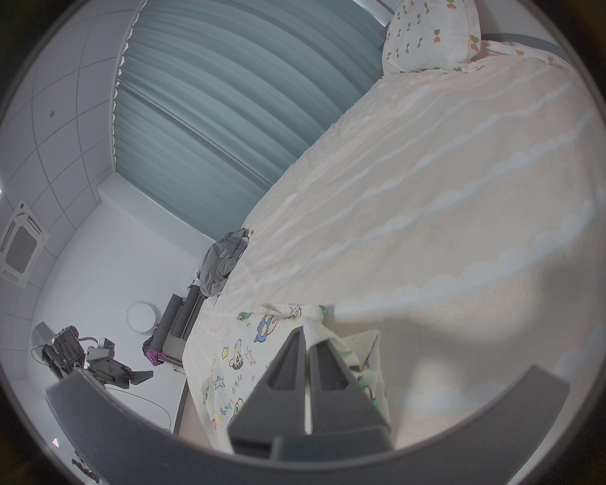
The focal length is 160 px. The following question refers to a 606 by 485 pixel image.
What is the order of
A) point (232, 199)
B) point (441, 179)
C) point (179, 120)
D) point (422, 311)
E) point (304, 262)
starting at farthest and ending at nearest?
point (232, 199) → point (179, 120) → point (304, 262) → point (441, 179) → point (422, 311)

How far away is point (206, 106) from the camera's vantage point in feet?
3.481

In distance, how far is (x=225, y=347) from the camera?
0.221 m

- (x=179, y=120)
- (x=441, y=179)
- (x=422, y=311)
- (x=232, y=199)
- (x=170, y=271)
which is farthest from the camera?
(x=170, y=271)

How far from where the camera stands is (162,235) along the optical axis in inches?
81.18

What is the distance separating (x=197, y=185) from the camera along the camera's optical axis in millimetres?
1766

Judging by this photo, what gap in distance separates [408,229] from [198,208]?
8.440ft

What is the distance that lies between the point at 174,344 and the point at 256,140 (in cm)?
282.7

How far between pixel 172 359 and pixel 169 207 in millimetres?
2341

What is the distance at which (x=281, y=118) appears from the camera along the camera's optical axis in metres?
1.138

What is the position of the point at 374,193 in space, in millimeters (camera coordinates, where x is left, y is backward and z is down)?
(-102, -216, -70)

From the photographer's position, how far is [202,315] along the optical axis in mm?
821

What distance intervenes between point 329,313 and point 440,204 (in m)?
0.157

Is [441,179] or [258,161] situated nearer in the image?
[441,179]

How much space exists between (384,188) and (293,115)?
132.7cm

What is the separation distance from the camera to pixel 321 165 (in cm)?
49.9

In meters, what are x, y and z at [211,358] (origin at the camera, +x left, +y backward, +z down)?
(0.265, -0.379, 0.337)

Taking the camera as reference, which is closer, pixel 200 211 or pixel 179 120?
pixel 179 120

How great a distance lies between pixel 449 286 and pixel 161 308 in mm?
3085

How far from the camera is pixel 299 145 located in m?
1.296

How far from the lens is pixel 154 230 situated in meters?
1.991

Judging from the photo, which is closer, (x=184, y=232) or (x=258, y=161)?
(x=258, y=161)

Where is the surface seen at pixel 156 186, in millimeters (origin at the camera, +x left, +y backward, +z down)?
(2202, -1861, -843)
